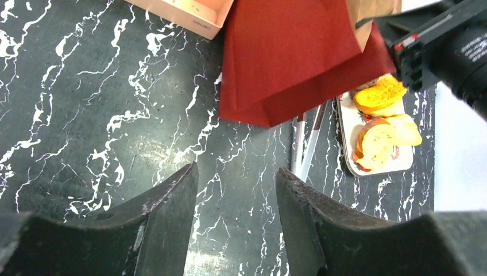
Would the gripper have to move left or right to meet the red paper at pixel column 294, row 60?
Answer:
Right.
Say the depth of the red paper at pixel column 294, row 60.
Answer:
270 millimetres.
